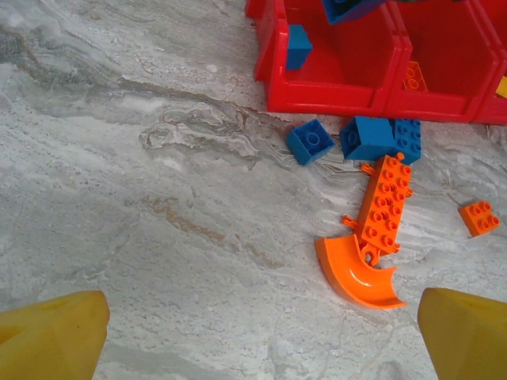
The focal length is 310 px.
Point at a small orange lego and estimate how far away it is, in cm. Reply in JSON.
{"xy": [479, 219], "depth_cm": 32.3}
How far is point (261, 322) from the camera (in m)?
0.24
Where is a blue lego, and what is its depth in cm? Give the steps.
Pixel: (309, 142)
Endpoints: (292, 153), (326, 130)
Size in pixels = √((326 - 292)² + (153 - 130)²) = 41 px
Real size ≈ 3.8 cm
Depth = focal length · real size / size in pixels = 310 · 3.8 / 41 = 28.7 cm
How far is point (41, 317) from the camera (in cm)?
7.3
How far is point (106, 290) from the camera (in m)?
0.22
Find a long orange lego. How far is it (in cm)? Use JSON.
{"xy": [375, 226], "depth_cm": 27.4}
